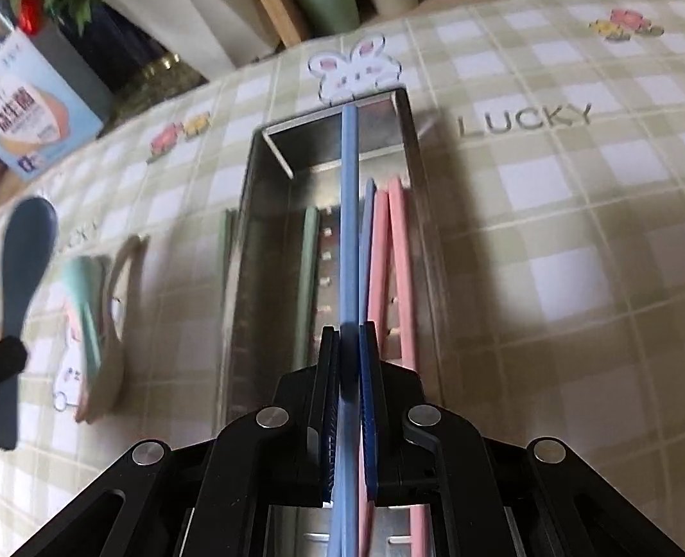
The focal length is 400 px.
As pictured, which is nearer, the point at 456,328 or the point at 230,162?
the point at 456,328

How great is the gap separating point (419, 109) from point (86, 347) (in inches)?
11.30

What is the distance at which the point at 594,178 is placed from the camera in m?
0.180

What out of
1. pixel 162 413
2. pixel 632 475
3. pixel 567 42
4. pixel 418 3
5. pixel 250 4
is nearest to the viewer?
pixel 632 475

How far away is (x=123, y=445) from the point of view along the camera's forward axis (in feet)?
0.663

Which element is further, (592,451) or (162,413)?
(162,413)

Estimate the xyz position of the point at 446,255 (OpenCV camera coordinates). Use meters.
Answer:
(0.051, -0.011, 0.192)

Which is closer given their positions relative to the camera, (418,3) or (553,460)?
(553,460)

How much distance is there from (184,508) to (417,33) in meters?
0.365

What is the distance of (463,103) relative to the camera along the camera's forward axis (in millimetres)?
238

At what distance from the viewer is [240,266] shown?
0.181 metres

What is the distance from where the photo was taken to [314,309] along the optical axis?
203 mm

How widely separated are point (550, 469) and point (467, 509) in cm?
2.0

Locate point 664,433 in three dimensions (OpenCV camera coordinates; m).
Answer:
(0.132, 0.068, 0.115)

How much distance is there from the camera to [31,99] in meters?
0.435

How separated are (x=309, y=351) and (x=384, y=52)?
0.840 ft

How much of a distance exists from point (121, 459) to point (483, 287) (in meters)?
0.160

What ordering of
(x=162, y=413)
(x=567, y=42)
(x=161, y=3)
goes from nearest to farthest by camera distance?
(x=162, y=413) → (x=567, y=42) → (x=161, y=3)

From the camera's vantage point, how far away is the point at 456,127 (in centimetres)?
23.0

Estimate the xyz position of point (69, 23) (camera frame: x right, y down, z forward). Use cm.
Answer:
(-44.9, -39.9, 42.7)

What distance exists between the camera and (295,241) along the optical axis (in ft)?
0.741

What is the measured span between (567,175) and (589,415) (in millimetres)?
127

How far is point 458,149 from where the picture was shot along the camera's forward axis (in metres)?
0.220
